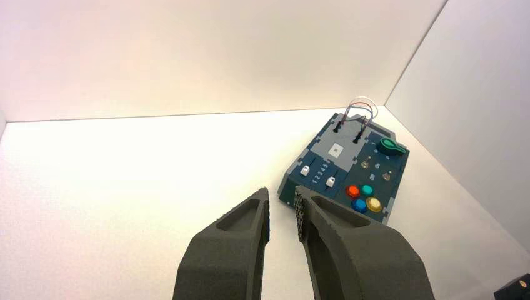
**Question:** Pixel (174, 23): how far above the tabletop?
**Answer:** 239 millimeters

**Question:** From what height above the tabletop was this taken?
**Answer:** 490 millimeters

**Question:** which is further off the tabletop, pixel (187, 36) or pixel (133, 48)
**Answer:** pixel (187, 36)

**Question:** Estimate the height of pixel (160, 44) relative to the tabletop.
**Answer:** 192 millimeters

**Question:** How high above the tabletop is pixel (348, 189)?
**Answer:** 90 millimeters

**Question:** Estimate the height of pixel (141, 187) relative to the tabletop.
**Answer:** 0 millimeters

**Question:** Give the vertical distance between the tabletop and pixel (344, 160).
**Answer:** 84 millimeters

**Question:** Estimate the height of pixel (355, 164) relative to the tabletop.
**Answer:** 83 millimeters

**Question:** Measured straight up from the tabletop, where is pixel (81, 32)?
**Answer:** 211 millimeters

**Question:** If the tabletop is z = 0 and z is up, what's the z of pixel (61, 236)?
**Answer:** 0 millimeters

